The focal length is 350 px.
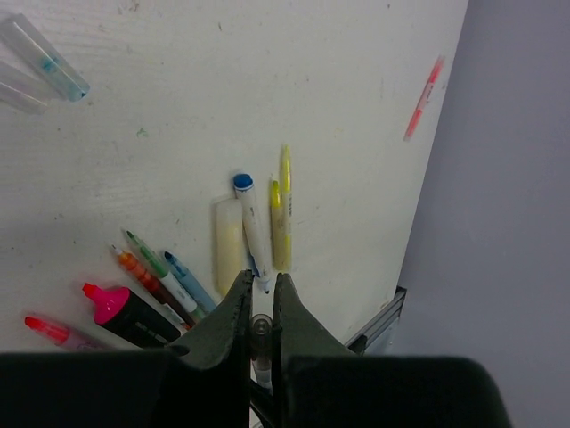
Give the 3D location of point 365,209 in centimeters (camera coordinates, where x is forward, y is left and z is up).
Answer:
(50.6, -10.9, 1.1)

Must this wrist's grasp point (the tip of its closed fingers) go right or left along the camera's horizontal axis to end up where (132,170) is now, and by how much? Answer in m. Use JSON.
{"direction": "left", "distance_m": 0.090}

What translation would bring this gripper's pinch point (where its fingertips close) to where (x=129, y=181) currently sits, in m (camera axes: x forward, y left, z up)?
(0.066, 0.092, 0.046)

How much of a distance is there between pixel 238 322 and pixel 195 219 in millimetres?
188

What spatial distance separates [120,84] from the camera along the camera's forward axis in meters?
0.19

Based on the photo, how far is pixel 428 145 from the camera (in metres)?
0.64

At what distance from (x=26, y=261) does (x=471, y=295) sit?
0.75 metres

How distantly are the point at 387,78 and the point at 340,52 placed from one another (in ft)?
0.40

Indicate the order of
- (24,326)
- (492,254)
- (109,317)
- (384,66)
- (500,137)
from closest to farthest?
(24,326) → (109,317) → (384,66) → (500,137) → (492,254)

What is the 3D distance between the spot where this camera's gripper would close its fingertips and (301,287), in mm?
288

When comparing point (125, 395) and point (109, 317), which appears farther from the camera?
point (109, 317)

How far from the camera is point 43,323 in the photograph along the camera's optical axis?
0.20 metres

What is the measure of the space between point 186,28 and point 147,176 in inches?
3.73

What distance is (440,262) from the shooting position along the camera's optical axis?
0.74 metres

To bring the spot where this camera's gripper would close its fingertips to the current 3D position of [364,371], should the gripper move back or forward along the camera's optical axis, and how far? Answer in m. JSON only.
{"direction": "back", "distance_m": 0.116}

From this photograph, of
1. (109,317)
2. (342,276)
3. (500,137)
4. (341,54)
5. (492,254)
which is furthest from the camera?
(492,254)

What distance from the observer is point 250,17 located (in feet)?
0.81

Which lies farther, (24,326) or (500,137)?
(500,137)

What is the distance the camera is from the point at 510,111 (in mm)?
607

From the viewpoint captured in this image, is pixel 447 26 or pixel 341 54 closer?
pixel 341 54

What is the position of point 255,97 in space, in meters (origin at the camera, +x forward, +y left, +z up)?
(0.275, 0.028, 0.094)

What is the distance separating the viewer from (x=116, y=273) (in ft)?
0.74

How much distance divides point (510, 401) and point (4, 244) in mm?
880

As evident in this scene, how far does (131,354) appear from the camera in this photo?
0.03 metres

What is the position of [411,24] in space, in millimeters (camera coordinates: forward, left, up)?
(442, -156, 247)

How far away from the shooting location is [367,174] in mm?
476

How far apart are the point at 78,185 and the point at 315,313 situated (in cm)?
36.0
